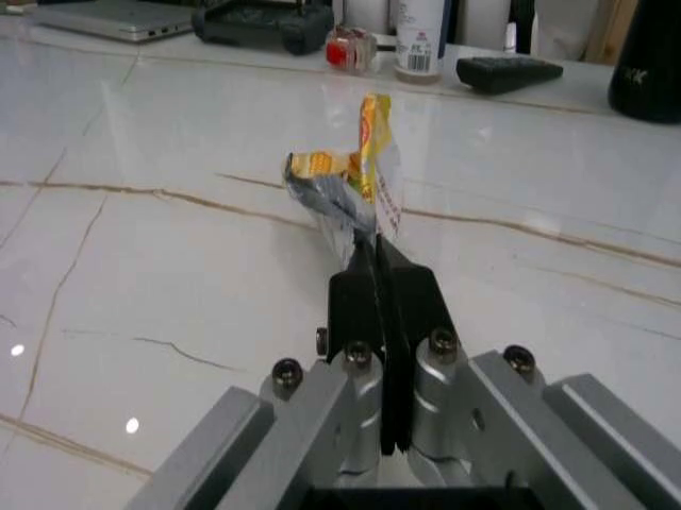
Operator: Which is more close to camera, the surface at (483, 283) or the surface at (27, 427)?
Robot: Between the surface at (483, 283) and the surface at (27, 427), the lens is nearest to the surface at (27, 427).
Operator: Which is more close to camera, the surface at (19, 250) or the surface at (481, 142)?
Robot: Between the surface at (19, 250) and the surface at (481, 142), the lens is nearest to the surface at (19, 250).
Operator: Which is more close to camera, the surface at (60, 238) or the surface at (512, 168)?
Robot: Between the surface at (60, 238) and the surface at (512, 168), the lens is nearest to the surface at (60, 238).
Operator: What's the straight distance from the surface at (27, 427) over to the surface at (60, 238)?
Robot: Between the surface at (27, 427) and the surface at (60, 238), the distance is 9.8cm.
